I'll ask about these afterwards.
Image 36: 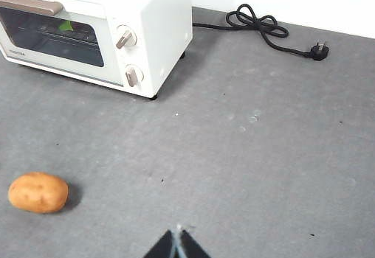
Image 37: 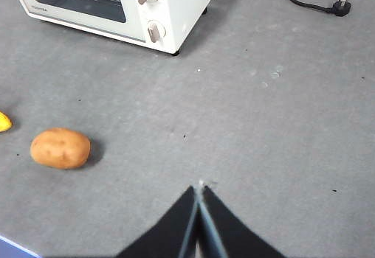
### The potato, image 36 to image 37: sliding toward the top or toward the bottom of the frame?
toward the top

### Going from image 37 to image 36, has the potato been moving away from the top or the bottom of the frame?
the top

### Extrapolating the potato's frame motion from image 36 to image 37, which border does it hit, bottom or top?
top

